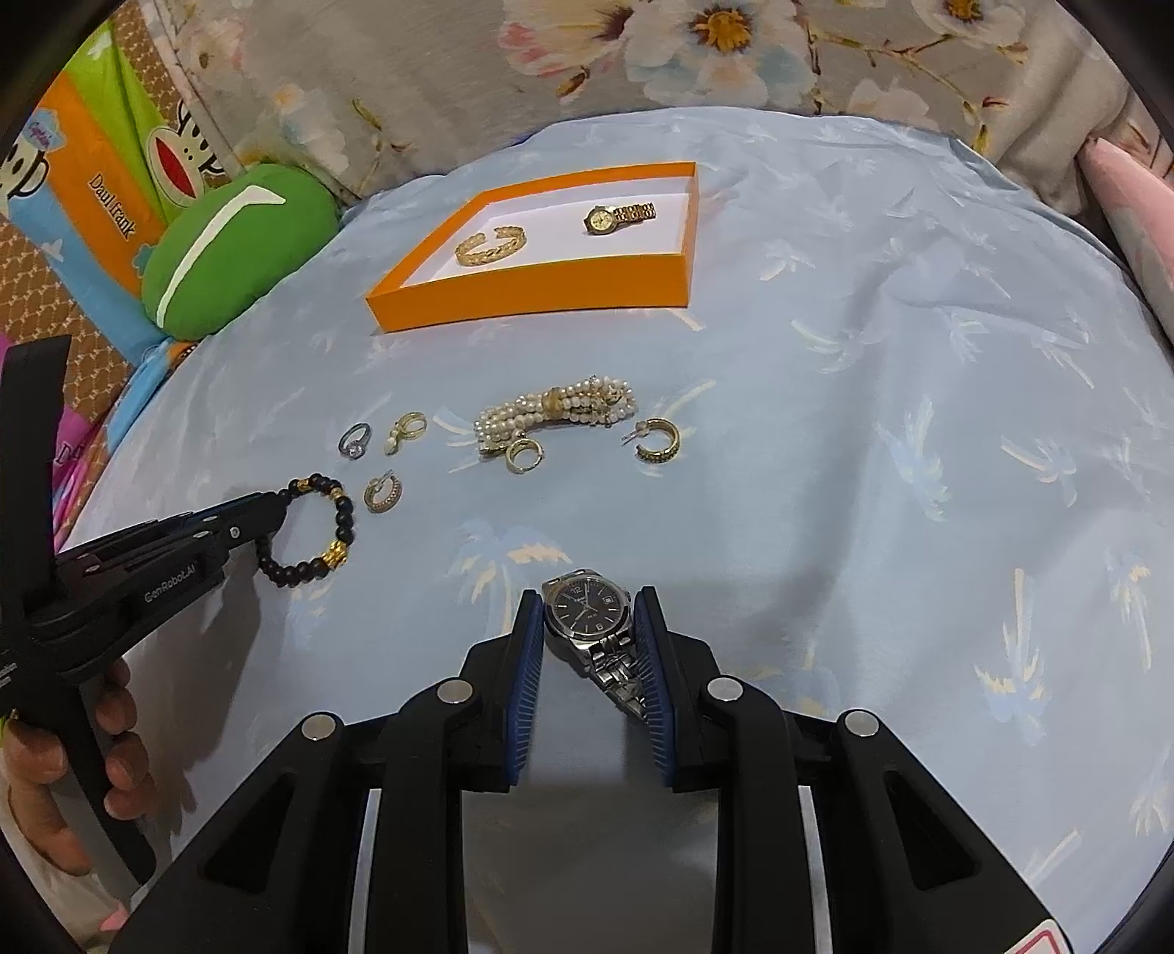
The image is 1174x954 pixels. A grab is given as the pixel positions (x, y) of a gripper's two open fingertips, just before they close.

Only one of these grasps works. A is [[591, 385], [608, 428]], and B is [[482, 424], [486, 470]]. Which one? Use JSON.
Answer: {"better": "A", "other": "slips"}

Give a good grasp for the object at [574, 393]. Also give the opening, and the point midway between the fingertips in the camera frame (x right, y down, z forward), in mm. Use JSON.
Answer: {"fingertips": [[557, 377], [577, 437]], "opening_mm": 40, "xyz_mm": [-9, -36, 184]}

